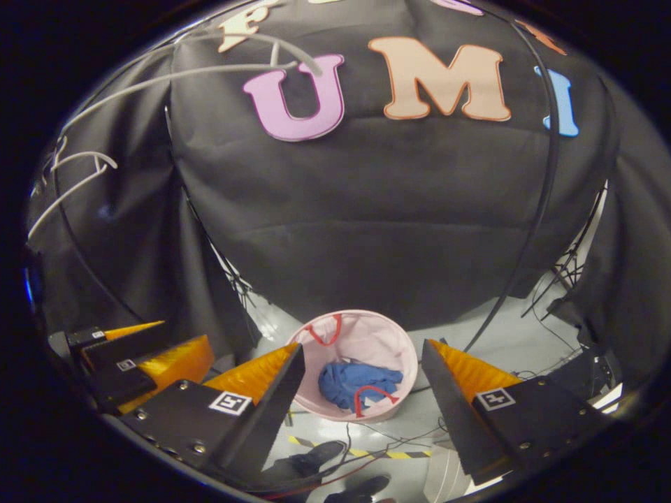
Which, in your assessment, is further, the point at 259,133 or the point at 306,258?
the point at 306,258

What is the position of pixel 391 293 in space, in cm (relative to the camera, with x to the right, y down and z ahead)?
(22.4, 19.0, 85.8)

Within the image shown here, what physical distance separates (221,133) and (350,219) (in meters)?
0.516

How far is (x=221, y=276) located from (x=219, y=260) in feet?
0.308

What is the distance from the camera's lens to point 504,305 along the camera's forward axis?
38.98 inches

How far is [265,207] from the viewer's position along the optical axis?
668mm

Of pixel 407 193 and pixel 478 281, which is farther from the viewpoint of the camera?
pixel 478 281

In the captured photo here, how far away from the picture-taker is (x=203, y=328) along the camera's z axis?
781 mm

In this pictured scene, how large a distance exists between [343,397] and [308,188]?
0.767 meters

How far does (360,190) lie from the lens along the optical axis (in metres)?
0.592

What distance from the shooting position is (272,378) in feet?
0.331

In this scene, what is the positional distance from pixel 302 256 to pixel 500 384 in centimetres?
74.0

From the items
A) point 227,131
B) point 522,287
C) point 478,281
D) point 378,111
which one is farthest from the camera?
point 522,287

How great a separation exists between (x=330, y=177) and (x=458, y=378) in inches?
23.07

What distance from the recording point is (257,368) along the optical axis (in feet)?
0.361

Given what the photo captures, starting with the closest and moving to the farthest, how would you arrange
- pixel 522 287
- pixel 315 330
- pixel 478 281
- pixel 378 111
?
pixel 378 111 → pixel 315 330 → pixel 478 281 → pixel 522 287

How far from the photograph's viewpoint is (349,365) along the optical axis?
707 mm

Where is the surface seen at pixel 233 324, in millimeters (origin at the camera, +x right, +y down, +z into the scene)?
(-509, 397, 960)

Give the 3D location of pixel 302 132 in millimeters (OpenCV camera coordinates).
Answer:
(-94, -351, 501)

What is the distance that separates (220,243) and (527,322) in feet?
5.283

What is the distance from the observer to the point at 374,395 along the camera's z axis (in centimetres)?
56.5

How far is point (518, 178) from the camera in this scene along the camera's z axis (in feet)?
1.451

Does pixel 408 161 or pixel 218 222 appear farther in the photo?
pixel 218 222
